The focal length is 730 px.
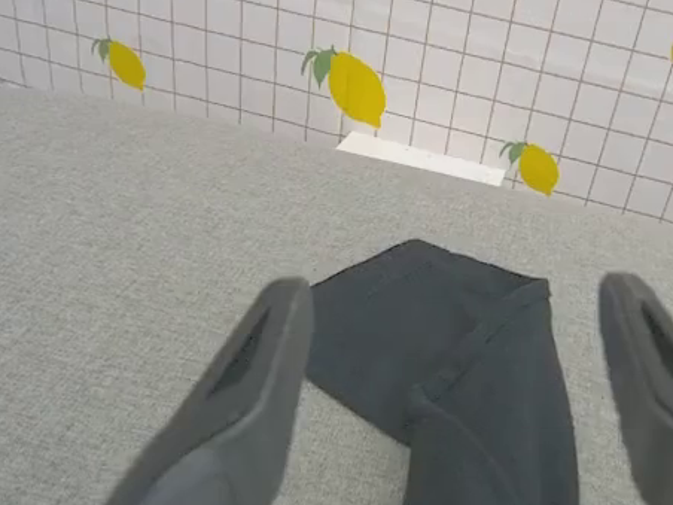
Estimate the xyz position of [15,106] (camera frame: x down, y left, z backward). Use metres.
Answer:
(-0.090, 0.195, -0.474)

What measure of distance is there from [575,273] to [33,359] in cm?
23.7

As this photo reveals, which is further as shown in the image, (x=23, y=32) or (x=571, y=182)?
(x=23, y=32)

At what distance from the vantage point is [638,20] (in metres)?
0.774

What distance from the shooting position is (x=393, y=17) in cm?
87.0

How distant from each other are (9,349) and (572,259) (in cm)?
25.2

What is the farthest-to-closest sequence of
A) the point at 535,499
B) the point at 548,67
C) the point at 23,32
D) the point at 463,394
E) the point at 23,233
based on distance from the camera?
the point at 23,32, the point at 548,67, the point at 23,233, the point at 463,394, the point at 535,499

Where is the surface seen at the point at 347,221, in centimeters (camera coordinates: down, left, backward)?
(-1.6, -0.6, -37.3)

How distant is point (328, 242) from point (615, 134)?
23.97 inches

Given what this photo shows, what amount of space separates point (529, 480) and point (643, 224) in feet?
0.741

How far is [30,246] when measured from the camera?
13.33 inches

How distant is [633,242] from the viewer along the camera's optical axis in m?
0.385

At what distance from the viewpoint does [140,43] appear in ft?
3.305

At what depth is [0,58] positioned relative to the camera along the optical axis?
109.8 centimetres

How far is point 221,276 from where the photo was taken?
325 mm

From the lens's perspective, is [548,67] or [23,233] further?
[548,67]

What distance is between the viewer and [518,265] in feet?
1.152

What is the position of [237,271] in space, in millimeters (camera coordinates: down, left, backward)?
(8, 43, -329)

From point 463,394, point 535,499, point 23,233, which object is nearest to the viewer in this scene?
point 535,499

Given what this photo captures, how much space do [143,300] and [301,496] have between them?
117 millimetres

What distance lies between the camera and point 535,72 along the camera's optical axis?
0.842 meters

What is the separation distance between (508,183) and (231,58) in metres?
0.391
